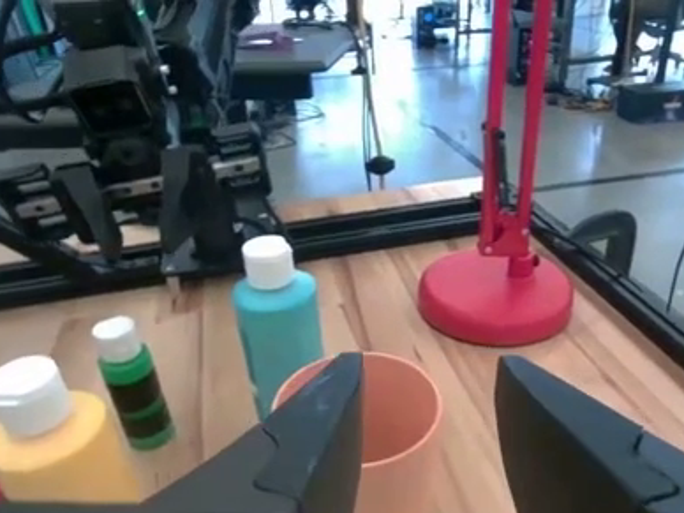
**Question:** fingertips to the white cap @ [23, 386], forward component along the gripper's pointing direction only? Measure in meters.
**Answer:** 0.107 m

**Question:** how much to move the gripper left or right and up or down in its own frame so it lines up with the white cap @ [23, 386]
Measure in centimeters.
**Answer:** 15.5 cm to the left / 4.9 cm down

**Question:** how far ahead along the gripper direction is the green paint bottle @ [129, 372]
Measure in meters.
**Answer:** 0.250 m

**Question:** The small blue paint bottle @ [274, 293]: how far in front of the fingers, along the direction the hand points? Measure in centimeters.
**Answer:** 21.4 cm

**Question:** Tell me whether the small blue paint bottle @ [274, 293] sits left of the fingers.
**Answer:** yes

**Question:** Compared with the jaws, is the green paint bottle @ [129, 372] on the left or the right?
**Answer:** left

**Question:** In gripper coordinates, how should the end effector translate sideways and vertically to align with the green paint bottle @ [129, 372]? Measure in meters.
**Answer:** 0.182 m to the left / 0.112 m down

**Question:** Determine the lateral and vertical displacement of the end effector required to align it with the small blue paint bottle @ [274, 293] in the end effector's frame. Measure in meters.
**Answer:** 0.074 m to the left / 0.045 m down

